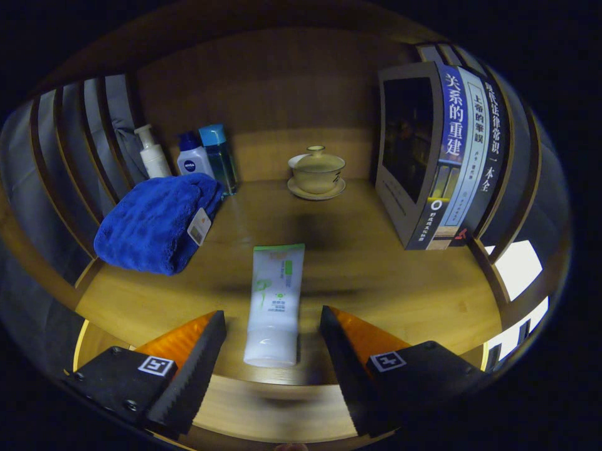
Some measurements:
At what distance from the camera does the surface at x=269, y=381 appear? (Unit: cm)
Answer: 11.4cm
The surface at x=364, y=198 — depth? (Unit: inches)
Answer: 13.0in
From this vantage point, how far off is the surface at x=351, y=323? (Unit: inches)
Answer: 4.6in
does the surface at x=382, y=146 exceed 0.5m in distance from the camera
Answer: No
